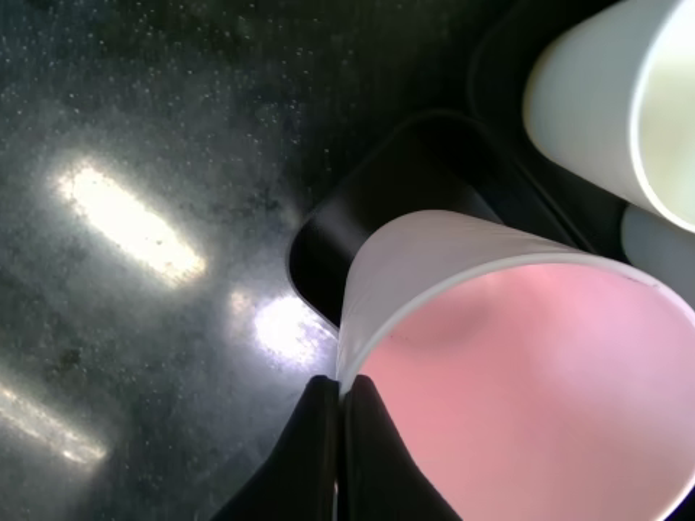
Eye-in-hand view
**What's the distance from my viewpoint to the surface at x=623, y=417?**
about 0.116m

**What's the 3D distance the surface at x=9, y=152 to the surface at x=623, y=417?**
about 0.230m

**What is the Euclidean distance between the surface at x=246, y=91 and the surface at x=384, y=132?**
about 0.062m

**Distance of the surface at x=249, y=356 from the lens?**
about 0.225m

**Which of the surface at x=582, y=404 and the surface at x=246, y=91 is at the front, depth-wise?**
the surface at x=582, y=404

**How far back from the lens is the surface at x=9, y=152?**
about 0.182m

